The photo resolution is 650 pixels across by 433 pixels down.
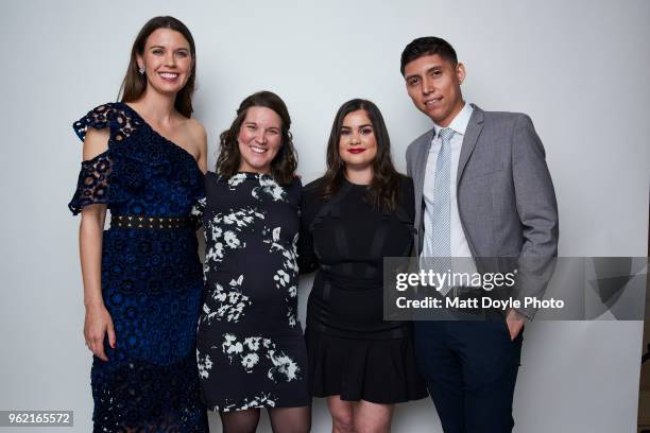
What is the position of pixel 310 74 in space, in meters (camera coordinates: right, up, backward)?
(-0.07, 0.73, -2.46)

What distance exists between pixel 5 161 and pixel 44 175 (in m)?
0.21

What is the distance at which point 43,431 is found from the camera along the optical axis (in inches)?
99.3

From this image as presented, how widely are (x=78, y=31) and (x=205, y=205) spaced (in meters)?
1.29

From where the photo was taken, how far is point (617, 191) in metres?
2.59

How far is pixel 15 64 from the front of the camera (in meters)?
2.47

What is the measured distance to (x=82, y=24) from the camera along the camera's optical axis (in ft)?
8.04

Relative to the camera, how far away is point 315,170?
2473mm

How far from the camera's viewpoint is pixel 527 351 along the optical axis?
257 centimetres

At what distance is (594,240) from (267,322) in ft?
6.12

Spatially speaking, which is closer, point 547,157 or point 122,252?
point 122,252

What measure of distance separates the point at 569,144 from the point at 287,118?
5.08 feet

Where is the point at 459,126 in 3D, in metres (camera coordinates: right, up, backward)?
(0.53, 0.36, -1.88)

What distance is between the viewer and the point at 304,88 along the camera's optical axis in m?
2.46

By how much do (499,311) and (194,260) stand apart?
3.95ft

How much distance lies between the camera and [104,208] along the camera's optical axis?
1813mm

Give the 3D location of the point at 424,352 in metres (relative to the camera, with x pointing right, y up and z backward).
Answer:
(0.39, -0.54, -1.88)

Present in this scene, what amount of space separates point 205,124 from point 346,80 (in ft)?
2.51

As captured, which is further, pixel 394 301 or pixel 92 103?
pixel 92 103

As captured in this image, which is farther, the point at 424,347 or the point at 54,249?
the point at 54,249

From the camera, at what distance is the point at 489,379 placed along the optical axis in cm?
172
